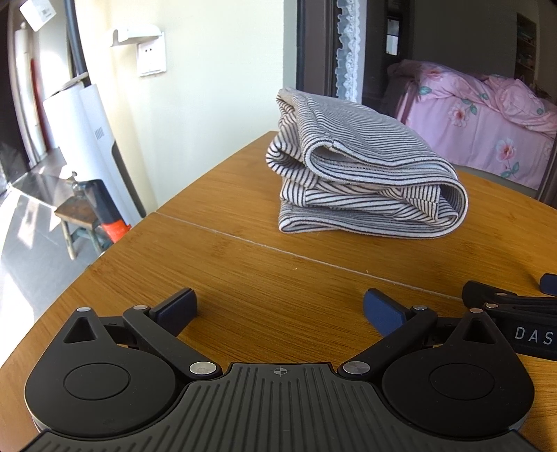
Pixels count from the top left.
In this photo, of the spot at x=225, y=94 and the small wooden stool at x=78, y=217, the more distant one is the small wooden stool at x=78, y=217.
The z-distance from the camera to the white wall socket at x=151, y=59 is 0.492 m.
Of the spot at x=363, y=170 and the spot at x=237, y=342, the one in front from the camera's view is the spot at x=237, y=342.
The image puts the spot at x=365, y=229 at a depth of 0.197 m.
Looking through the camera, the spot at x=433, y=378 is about 0.047 m away.
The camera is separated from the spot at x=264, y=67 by 0.452 m.
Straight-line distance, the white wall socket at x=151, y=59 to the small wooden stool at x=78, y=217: 0.602 m.
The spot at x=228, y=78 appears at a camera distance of 0.488 m.
